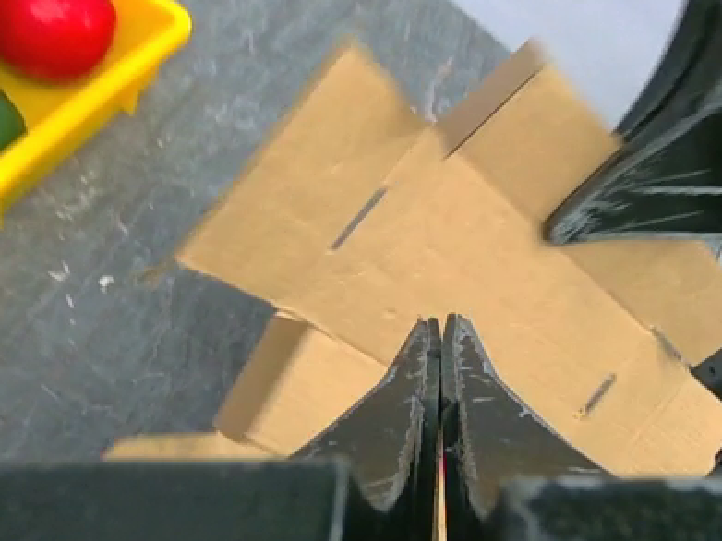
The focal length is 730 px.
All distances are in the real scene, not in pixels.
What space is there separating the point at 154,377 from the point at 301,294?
0.185 m

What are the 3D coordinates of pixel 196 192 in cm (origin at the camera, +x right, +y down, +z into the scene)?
(-11.0, -5.3, 50.5)

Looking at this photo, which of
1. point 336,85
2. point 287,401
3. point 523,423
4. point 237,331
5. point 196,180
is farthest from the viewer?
point 196,180

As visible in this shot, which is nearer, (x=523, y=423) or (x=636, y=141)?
(x=523, y=423)

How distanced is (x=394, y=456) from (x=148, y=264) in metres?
0.406

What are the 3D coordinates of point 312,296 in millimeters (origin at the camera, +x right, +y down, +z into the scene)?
(-18, 10, 279)

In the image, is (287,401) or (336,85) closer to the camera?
(336,85)

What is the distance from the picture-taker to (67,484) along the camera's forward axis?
0.120 ft

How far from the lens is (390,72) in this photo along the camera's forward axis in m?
0.657

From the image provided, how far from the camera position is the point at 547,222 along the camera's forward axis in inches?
11.91

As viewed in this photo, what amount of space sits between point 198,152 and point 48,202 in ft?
0.349

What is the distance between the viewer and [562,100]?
0.877ft

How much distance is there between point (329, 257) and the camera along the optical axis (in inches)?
10.77

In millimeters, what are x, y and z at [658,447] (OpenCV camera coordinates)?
(165, 99, 388)

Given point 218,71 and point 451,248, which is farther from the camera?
point 218,71

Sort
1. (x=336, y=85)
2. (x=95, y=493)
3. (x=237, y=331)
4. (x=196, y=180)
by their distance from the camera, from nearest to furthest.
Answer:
(x=95, y=493) → (x=336, y=85) → (x=237, y=331) → (x=196, y=180)

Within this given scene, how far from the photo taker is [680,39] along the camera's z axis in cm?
27.3

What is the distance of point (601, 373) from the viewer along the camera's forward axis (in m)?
0.353

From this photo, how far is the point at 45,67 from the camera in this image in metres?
0.473

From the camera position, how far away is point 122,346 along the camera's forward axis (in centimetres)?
43.0

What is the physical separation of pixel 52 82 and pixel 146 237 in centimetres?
11.9

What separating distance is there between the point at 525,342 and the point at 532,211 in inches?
2.52

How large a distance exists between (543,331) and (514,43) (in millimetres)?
536
